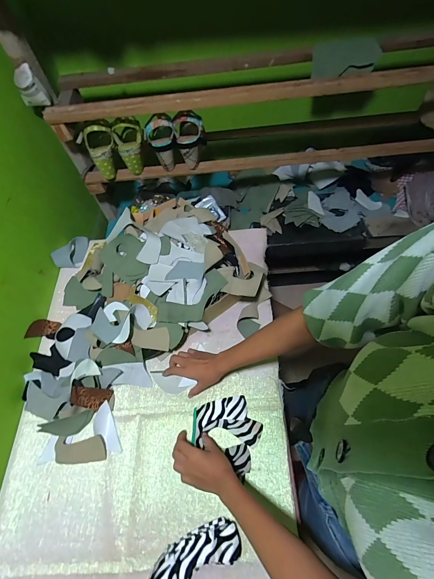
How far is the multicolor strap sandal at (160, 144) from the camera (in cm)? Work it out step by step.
Edge pixels: (164, 113), (165, 170)
True span across the line of sight ≈ 16.4 cm
Span in pixels = √((165 - 164)² + (170 - 113)²) = 57 px
Focal length ≈ 280 px
Distance = focal length · true span / span in pixels = 280 · 16.4 / 57 = 80.6 cm
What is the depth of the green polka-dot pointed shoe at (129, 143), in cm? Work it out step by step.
Edge pixels: (133, 118), (134, 175)
True span across the line of sight ≈ 16.6 cm
Span in pixels = √((134 - 133)² + (175 - 118)²) = 57 px
Distance = focal length · true span / span in pixels = 280 · 16.6 / 57 = 81.5 cm
